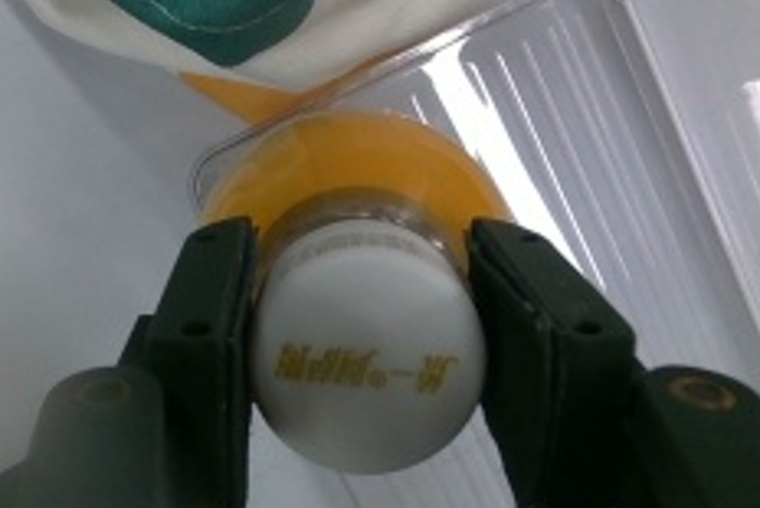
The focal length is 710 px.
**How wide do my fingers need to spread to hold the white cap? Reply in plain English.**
The real-world width of the white cap is close to 2.8 cm.

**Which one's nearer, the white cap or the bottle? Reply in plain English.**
For the white cap versus the bottle, closer to the camera is the white cap.

